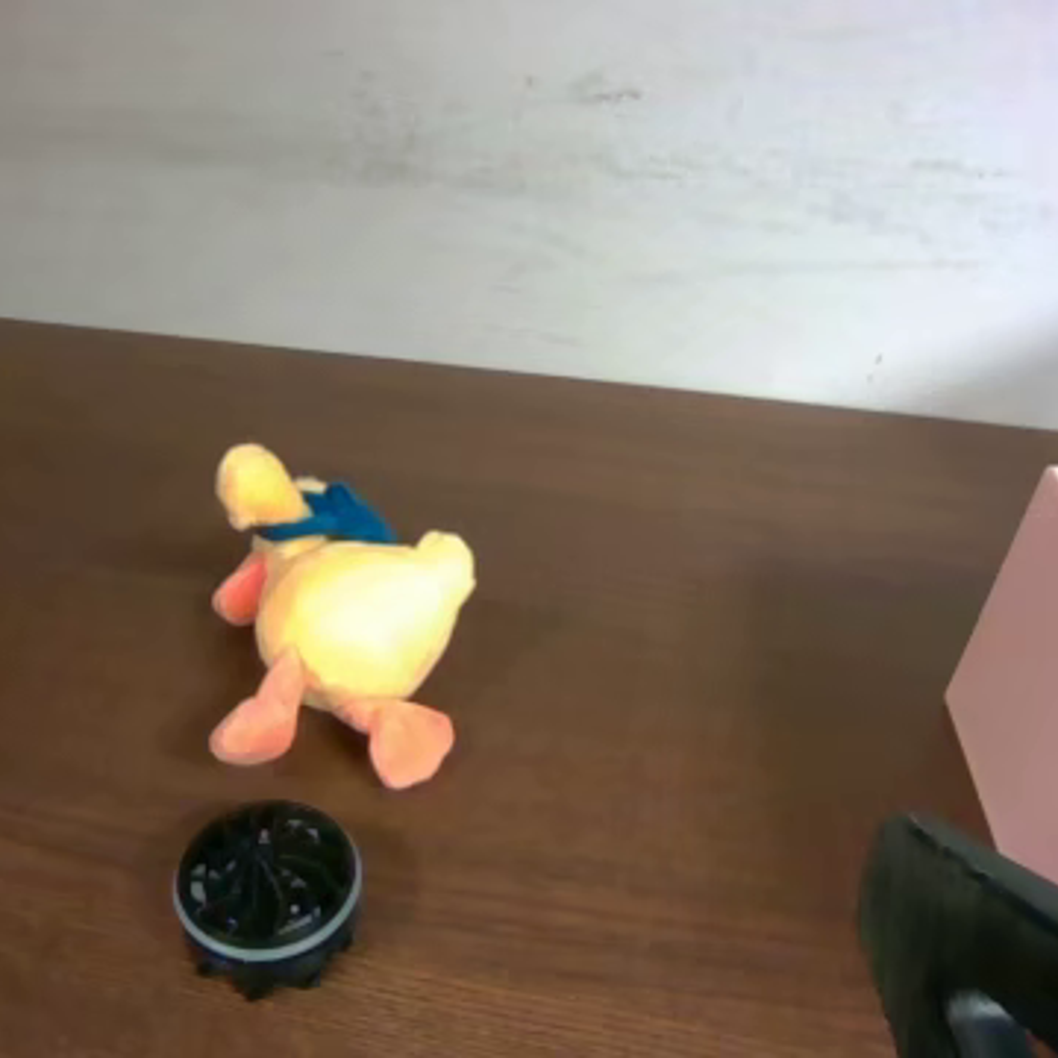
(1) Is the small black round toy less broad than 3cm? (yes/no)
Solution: No.
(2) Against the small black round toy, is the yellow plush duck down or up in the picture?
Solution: Up.
